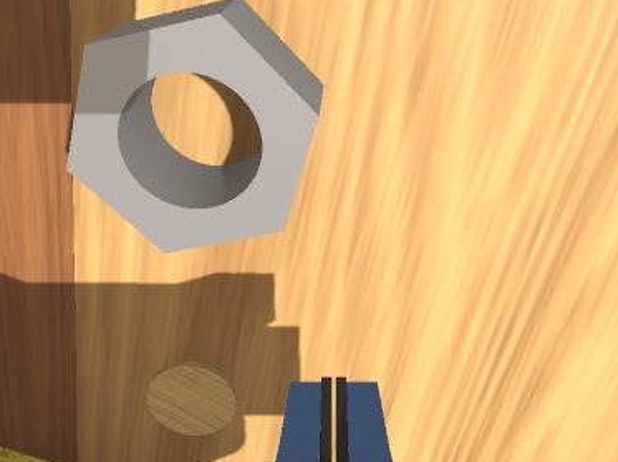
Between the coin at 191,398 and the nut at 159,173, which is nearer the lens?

The nut

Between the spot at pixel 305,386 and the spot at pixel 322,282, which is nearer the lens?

The spot at pixel 305,386

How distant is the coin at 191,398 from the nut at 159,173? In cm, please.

6.3 centimeters

